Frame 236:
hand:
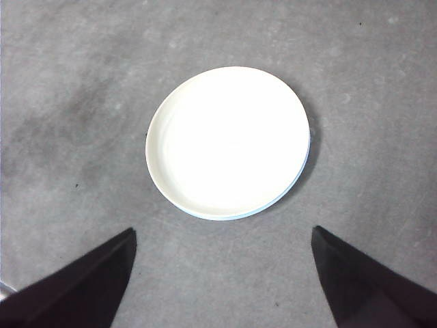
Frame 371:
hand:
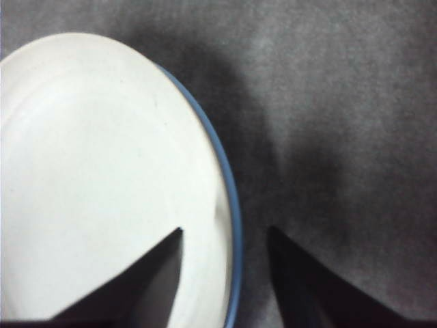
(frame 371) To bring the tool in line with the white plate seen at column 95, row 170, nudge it left.
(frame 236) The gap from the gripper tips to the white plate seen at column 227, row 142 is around 11in.
